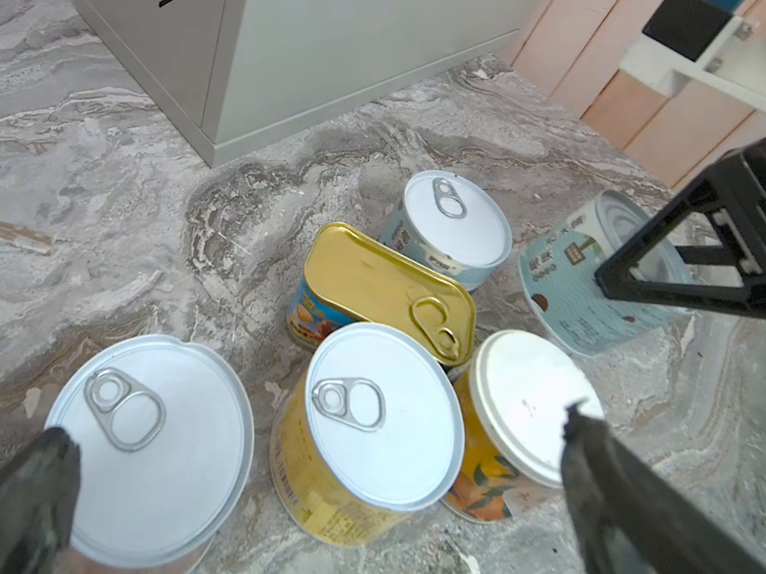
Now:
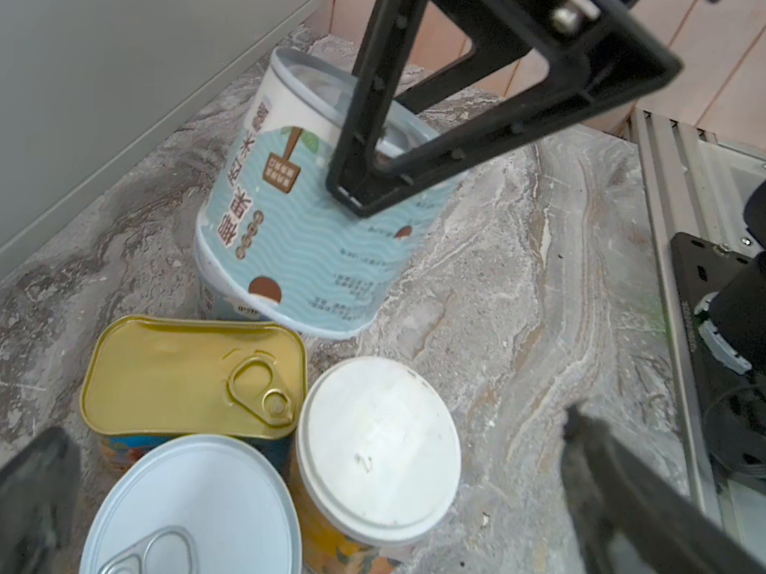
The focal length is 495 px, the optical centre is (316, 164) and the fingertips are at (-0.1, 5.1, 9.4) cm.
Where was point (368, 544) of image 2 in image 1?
[516, 469]
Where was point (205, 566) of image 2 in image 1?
[389, 419]
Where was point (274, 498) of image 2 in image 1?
[447, 400]
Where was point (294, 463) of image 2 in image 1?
[463, 385]
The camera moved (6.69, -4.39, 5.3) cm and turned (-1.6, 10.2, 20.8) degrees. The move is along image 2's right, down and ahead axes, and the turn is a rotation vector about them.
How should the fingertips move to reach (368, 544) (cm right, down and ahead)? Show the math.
Same point in image 1: (516, 469)
Lens distortion: small
With the camera's turn undone = (516, 469) rotated by (1.6, -10.2, -20.8) degrees = (502, 363)
Disparity in y = 363 - 544 = -181 px
Pixels from centre = 363 - 164 = 199 px
Depth = (focal length * move down - pixels from centre * move ahead) / disparity = (495 * (-4.39) - 199 * 5.3) / (-181) = (-2173.05 - 1054.7) / (-181) = -3227.75 / (-181) = 17.8 cm
Right of the camera ~ 1.9 cm
Down from the camera ~ 12.8 cm
From the fingertips = (right, down, depth) - fingertips = (1.9, 12.8, 17.8) - (-0.1, 5.1, 9.4) = (2.0, 7.7, 8.4) cm
Is that point where the fingertips would close? no
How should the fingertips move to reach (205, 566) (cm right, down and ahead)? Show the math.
Same point in image 1: (389, 419)
Lens distortion: small
With the camera's turn undone = (389, 419) rotated by (1.6, -10.2, -20.8) degrees = (382, 371)
Disparity in y = 371 - 566 = -195 px
Pixels from centre = 371 - 164 = 207 px
Depth = (focal length * move down - pixels from centre * move ahead) / disparity = (495 * (-4.39) - 207 * 5.3) / (-195) = (-2173.05 - 1097.1) / (-195) = -3270.15 / (-195) = 16.8 cm
Right of the camera ~ -3.8 cm
Down from the camera ~ 12.8 cm
From the fingertips = (right, down, depth) - fingertips = (-3.8, 12.8, 16.8) - (-0.1, 5.1, 9.4) = (-3.7, 7.7, 7.4) cm
Is that point where the fingertips would close? no
